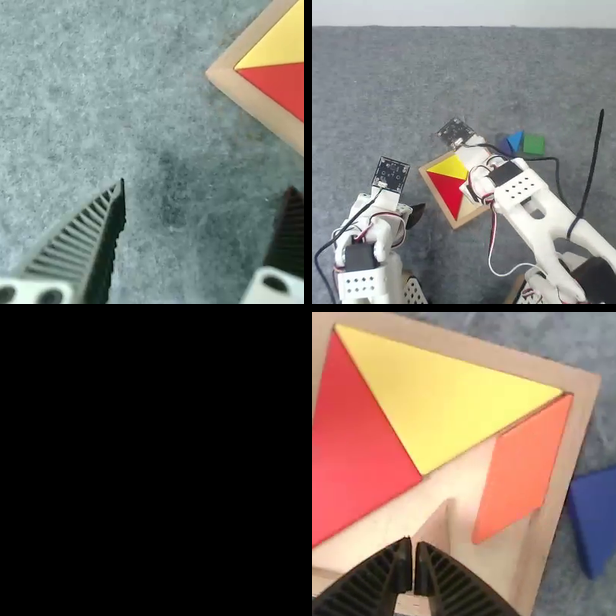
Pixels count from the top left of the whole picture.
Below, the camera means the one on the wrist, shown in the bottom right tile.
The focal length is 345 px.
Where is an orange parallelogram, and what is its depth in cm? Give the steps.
Location: (522, 471)
Edge pixels: (491, 460), (550, 476)
Span in pixels = √((550 − 491)² + (476 − 460)²) = 61 px
True span ≈ 2.7 cm
Depth = focal length × true span ÷ span in pixels = 345 × 2.7 ÷ 61 = 15.3 cm
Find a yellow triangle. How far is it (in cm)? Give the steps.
Location: (439, 396)
Edge pixels: (416, 467), (449, 356)
Span in pixels = √((449 − 416)² + (467 − 356)²) = 116 px
True span ≈ 4.6 cm
Depth = focal length × true span ÷ span in pixels = 345 × 4.6 ÷ 116 = 13.7 cm
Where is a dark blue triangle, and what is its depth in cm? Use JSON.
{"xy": [606, 505], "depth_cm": 15.3}
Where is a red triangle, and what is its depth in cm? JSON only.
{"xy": [348, 471], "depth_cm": 14.5}
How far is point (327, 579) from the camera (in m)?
0.15
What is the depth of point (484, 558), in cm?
15.7
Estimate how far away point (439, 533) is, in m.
0.15
